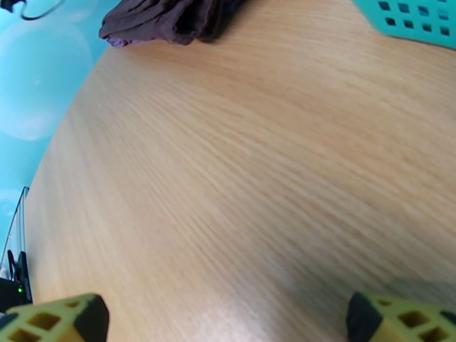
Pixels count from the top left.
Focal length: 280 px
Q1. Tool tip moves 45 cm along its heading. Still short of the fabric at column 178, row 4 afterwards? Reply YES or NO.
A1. NO.

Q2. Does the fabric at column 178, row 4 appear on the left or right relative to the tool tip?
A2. Left.

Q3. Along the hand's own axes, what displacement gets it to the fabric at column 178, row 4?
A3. 4.6 cm to the left, 12.1 cm up, 19.2 cm forward.

